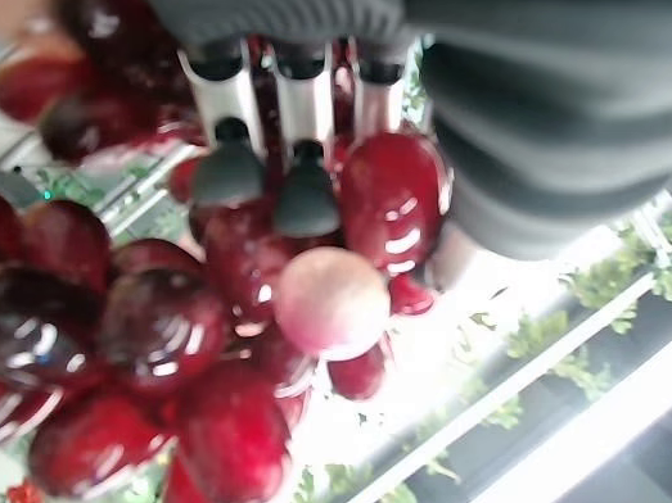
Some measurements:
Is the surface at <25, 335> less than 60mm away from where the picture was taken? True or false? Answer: False
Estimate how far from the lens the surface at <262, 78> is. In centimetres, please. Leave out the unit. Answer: 15.0
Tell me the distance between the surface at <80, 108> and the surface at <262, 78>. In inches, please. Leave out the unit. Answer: 3.0
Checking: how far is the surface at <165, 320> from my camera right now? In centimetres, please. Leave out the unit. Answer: 11.3
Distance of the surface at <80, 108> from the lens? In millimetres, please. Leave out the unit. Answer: 170
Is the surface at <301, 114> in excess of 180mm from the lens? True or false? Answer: False
